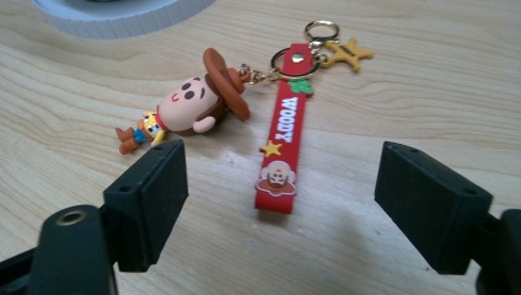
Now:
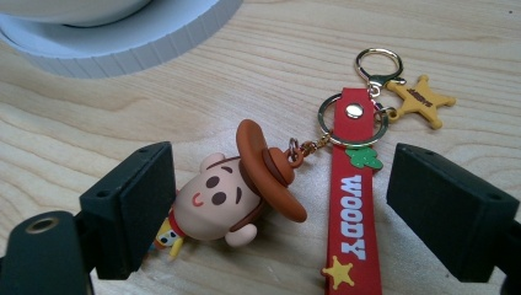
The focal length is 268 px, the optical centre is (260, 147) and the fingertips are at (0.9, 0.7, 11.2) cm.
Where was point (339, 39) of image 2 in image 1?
[296, 15]
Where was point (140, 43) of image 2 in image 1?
[144, 11]
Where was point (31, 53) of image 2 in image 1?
[60, 17]
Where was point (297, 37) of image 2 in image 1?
[264, 13]
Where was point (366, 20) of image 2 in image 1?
[317, 2]
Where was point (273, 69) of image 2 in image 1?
[243, 34]
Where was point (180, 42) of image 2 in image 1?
[174, 13]
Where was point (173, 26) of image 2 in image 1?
[170, 0]
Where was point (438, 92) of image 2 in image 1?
[362, 49]
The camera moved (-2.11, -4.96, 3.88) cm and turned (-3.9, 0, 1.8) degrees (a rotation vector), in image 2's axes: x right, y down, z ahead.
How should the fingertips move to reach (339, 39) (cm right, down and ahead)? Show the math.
Match in image 1: (296, 15)
Lens distortion: small
Without the rotation = (296, 15) rotated by (3.9, 0, -1.8) degrees = (293, -10)
Disparity in y = -10 - 39 = -49 px
Pixels from centre = -10 - 147 = -157 px
Depth = (focal length * move down - pixels from centre * move ahead) / disparity = (268 * (-4.96) - (-157) * 3.88) / (-49) = (-1329.28 - (-609.16)) / (-49) = -720.12 / (-49) = 14.7 cm
Right of the camera = (x - centre x) * depth / focal length = (339 - 260) * 14.7 / 268 = 4.3 cm
Down from the camera = (y - centre y) * depth / focal length = (39 - 147) * 14.7 / 268 = -5.9 cm
Offset = (right, down, depth) - fingertips = (4.3, -5.9, 14.7) - (0.9, 0.7, 11.2) = (3.4, -6.6, 3.5) cm
Would closing now pinch that exact spot? no
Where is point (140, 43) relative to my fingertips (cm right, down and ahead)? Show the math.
Match in image 1: (144, 11)
Lens distortion: small
Without the rotation = (144, 11) rotated by (3.9, 0, -1.8) degrees = (135, -9)
Disparity in y = -9 - 43 = -52 px
Pixels from centre = -9 - 147 = -156 px
Depth = (focal length * move down - pixels from centre * move ahead) / disparity = (268 * (-4.96) - (-156) * 3.88) / (-52) = (-1329.28 - (-605.28)) / (-52) = -724 / (-52) = 13.9 cm
Right of the camera = (x - centre x) * depth / focal length = (140 - 260) * 13.9 / 268 = -6.2 cm
Down from the camera = (y - centre y) * depth / focal length = (43 - 147) * 13.9 / 268 = -5.4 cm
Offset = (right, down, depth) - fingertips = (-6.2, -5.4, 13.9) - (0.9, 0.7, 11.2) = (-7.1, -6.1, 2.7) cm
Would closing now pinch that exact spot? no
